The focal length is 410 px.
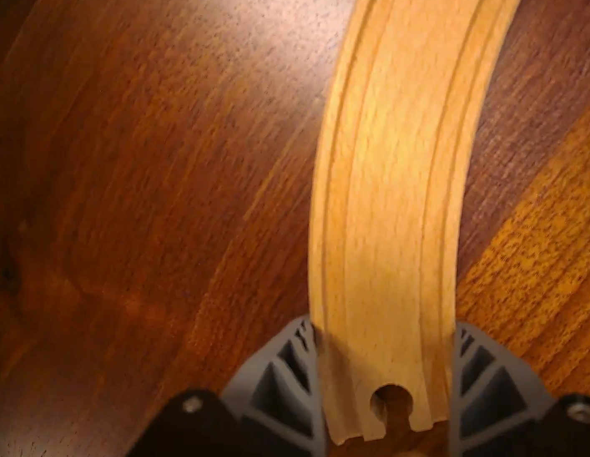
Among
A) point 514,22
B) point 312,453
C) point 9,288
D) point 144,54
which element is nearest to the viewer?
point 312,453

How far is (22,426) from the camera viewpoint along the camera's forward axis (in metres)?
0.158

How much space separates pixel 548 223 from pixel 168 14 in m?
0.130

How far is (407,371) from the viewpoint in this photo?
112 millimetres

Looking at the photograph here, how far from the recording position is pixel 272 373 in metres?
0.096

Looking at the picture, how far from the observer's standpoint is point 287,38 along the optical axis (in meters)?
0.115

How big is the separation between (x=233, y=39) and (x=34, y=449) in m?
0.172

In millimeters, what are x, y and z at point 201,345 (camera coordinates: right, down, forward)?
(-30, 37, 134)

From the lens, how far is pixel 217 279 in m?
0.130

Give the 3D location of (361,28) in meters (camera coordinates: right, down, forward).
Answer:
(0.016, -0.051, 0.100)

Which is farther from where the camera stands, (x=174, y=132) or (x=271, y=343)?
(x=174, y=132)

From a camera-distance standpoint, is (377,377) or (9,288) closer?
(377,377)

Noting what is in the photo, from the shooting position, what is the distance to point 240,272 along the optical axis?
5.03 inches

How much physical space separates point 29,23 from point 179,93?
0.064 meters

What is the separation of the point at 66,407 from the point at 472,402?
0.144 meters

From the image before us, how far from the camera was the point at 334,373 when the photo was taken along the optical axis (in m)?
0.116

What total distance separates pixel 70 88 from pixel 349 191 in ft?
0.316

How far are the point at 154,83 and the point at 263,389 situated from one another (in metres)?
0.093

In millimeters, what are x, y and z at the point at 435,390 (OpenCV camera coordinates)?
(40, 48, 112)

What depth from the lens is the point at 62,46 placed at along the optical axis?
0.131m

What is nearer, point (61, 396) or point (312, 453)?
point (312, 453)

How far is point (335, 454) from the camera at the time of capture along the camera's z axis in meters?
0.130

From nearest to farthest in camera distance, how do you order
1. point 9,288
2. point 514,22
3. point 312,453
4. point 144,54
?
point 312,453 → point 514,22 → point 144,54 → point 9,288
